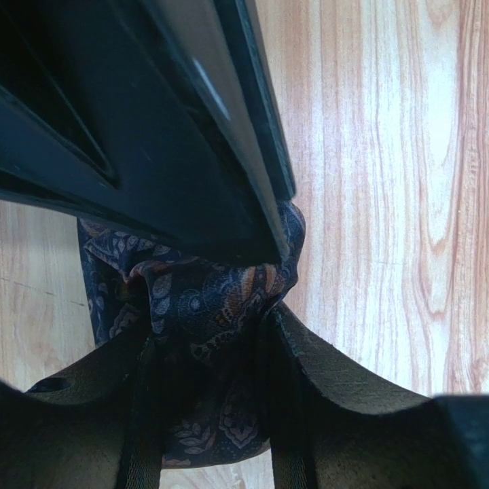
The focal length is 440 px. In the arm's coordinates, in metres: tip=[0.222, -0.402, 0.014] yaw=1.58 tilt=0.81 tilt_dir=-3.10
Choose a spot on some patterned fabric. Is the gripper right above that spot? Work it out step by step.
Patterned fabric: at (202, 299)
Spot straight below the gripper: (219, 304)
Offset right in the image ≈ -0.003 m
Offset up in the image ≈ 0.008 m
Image right, in the arm's axes = (cos(yaw), sin(yaw)) = (cos(1.58), sin(1.58)) = (-0.009, 1.000)
Image up, in the arm's axes = (-sin(yaw), cos(yaw)) = (-1.000, -0.009)
Move = offset right · image right + offset up · image up = -0.003 · (-0.009, 1.000) + 0.008 · (-1.000, -0.009) = (-0.008, -0.003) m
New position = tip + move = (0.222, -0.402) + (-0.008, -0.003) = (0.214, -0.405) m
Length of the move = √((-0.008)² + (-0.003)²) = 0.009 m
Lined up (within 0.02 m)? 0.009 < 0.02, so yes
